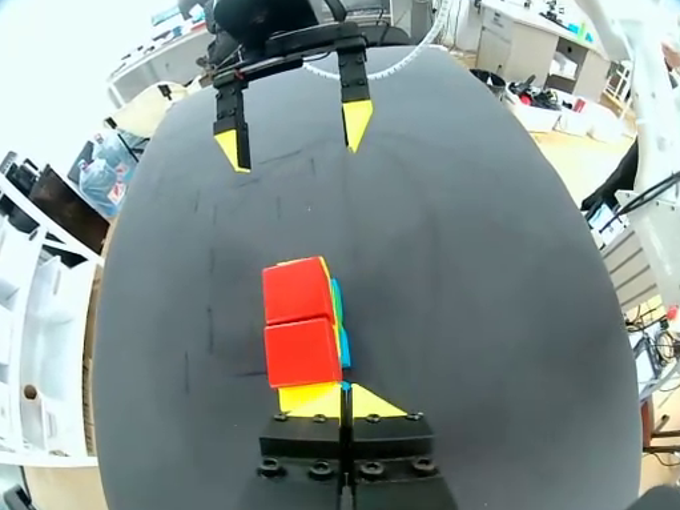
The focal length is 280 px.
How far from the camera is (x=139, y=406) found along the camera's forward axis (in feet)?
0.717

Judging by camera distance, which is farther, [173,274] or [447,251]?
[173,274]

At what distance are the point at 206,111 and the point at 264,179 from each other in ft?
0.984

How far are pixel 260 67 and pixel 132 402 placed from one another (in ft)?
1.204

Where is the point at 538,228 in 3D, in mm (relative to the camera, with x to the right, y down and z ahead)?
(228, -36, 265)

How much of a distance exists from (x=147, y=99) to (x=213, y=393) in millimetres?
1500

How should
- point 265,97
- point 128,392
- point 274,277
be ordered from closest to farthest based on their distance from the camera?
point 274,277, point 128,392, point 265,97

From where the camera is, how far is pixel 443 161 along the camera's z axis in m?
0.323

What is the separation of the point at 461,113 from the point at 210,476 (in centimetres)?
56.6

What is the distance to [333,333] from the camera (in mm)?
130

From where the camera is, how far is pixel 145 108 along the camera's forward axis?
1.062 m

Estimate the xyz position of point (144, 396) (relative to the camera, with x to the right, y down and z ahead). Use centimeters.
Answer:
(-21.9, 14.9, 22.4)

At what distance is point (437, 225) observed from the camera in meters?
0.280

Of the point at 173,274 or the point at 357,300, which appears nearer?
the point at 357,300

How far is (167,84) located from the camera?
1.003 meters

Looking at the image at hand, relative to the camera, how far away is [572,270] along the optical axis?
0.235 m

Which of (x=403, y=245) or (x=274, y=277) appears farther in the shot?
(x=403, y=245)

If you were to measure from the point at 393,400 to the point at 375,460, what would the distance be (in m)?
0.160

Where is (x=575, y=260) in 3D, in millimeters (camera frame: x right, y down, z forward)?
(272, -2, 240)

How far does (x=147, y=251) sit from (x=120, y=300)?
77 mm

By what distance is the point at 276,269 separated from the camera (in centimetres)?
14.2

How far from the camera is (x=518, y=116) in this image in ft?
4.424

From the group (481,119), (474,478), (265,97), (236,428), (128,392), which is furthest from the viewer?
(265,97)
